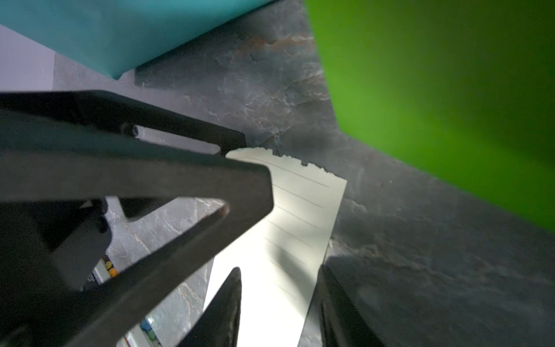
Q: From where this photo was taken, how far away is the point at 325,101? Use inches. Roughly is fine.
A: 4 inches, roughly.
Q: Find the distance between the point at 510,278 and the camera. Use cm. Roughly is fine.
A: I'd estimate 6 centimetres.
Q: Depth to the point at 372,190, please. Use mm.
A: Roughly 86 millimetres from the viewpoint.
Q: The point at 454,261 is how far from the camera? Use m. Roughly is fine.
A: The point at 454,261 sits about 0.07 metres away.
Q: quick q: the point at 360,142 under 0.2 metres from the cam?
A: Yes
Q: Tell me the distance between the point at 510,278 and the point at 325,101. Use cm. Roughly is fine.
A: roughly 9 centimetres
